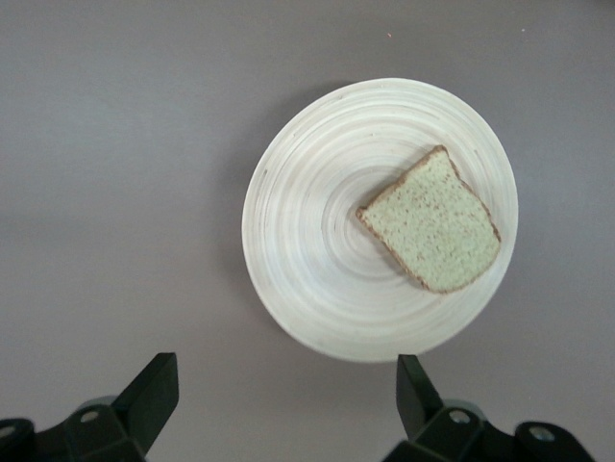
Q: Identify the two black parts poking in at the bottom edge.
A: They are the fingers of the gripper.
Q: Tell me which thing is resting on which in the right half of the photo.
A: A slice of bread is on a plate.
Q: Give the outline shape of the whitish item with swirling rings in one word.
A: Round
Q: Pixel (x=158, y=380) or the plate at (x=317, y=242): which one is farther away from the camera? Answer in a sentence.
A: Checking pixel (x=158, y=380) against the plate at (x=317, y=242), the farther from the camera turns out to be the plate at (x=317, y=242).
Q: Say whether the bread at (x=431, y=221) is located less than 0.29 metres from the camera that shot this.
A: Nope
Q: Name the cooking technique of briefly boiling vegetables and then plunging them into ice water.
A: Blanching
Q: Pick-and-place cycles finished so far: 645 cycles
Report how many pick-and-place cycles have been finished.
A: 645 cycles
